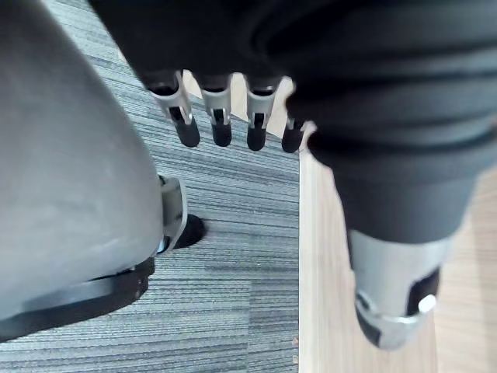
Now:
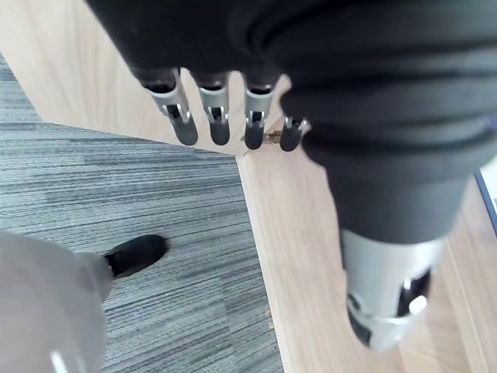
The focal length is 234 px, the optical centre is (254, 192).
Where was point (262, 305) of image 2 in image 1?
[290, 330]
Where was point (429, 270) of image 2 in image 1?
on the gripper
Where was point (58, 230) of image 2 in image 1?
hidden
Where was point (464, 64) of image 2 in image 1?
on the gripper
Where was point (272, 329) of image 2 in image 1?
[296, 364]
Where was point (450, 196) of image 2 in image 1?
on the gripper
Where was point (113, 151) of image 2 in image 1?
hidden
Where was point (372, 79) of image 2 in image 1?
on the gripper
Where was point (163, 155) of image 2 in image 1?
hidden
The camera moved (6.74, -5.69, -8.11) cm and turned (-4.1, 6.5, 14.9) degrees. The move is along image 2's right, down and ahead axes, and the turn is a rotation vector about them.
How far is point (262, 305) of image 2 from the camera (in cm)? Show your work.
Same point in image 1: (290, 330)
Lens distortion: small
With the camera's turn undone = (290, 330) rotated by (4.1, -6.5, -14.9) degrees = (293, 297)
Shift in x = 293 - 262 = 31 px
Pixels from centre = 293 - 254 = 39 px
Depth = (focal length * move right - pixels from centre * move ahead) / shift = (234 * 6.74 - 39 * (-8.11)) / 31 = (1577.16 - (-316.29)) / 31 = 1893.45 / 31 = 61.1 cm
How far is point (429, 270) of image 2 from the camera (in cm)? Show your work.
Same point in image 1: it moves with the camera, so can't triangulate
Depth by eye ≈ 5.2 cm
